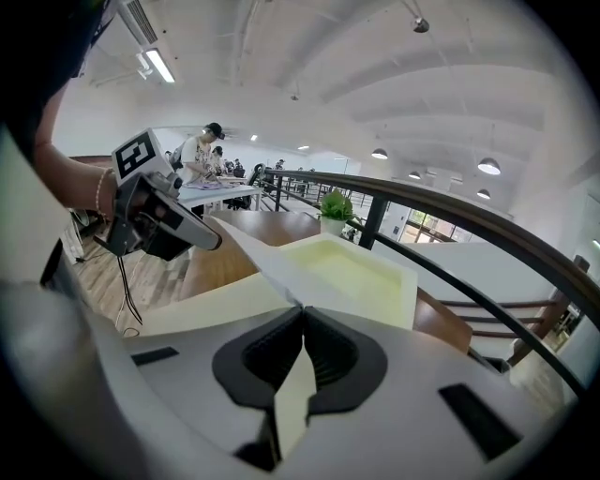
Taking depth into account, the surface at (381, 319) and the surface at (331, 115) are 5.1m apart.
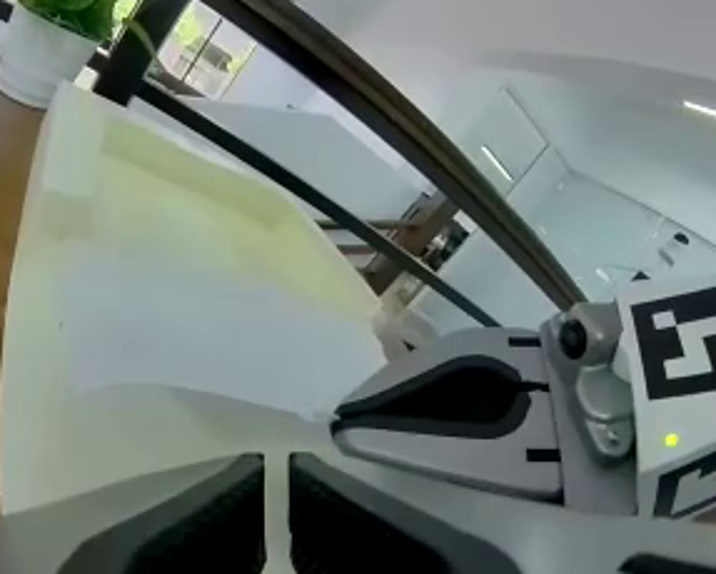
Taking depth into account, the surface at (487, 121) and the surface at (397, 363) are 3.8m apart.
